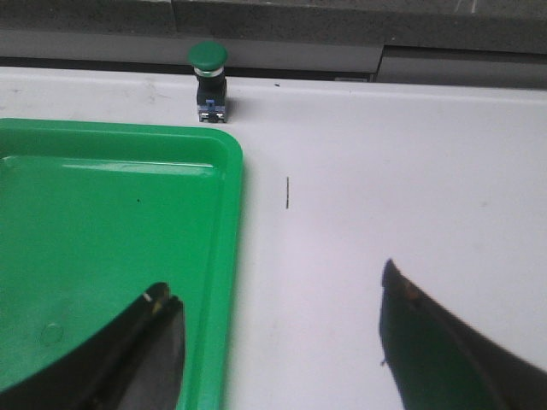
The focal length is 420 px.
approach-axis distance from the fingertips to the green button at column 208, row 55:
32.2 centimeters
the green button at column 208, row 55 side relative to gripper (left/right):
Left
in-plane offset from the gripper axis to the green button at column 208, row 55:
Left: 6.5 centimeters / up: 5.4 centimeters
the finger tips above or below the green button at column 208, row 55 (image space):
Below
